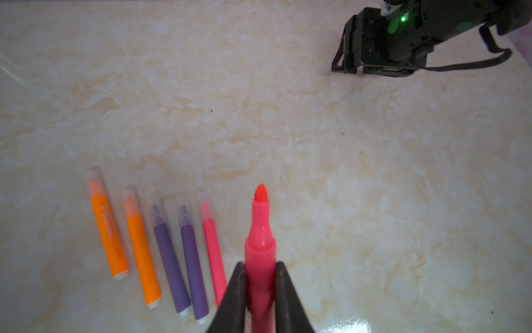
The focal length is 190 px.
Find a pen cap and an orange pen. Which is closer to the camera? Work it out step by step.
Pen cap: pixel (202, 194), depth ≈ 25.5 cm
Orange pen: pixel (98, 200), depth ≈ 22.8 cm
Comparison: 22.8 < 25.5
Closer: orange pen
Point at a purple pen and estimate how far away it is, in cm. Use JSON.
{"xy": [178, 288], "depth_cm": 20.8}
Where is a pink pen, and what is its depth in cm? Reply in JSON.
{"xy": [209, 228], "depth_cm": 23.2}
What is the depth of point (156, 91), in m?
0.30
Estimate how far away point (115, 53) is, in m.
0.32
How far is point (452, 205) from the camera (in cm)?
28.5
